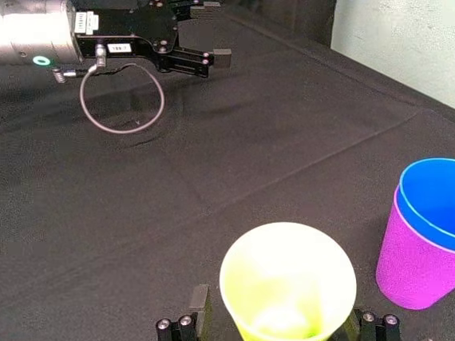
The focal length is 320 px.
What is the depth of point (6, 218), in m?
0.284
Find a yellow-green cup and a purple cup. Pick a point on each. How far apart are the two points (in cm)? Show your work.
Yellow-green cup: pixel (287, 287), depth: about 18.5 cm
Purple cup: pixel (418, 267), depth: about 17.8 cm
Offset in the image plane: about 7.5 cm
Depth offset = 18.5 - 17.8 = 0.7 cm
Straight-line distance = sqrt(offset in the image plane^2 + depth offset^2) = sqrt(7.5^2 + 0.7^2) = 7.5 cm
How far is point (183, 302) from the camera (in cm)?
22.6
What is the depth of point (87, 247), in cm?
26.0
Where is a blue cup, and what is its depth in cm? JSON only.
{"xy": [454, 203], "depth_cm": 20.0}
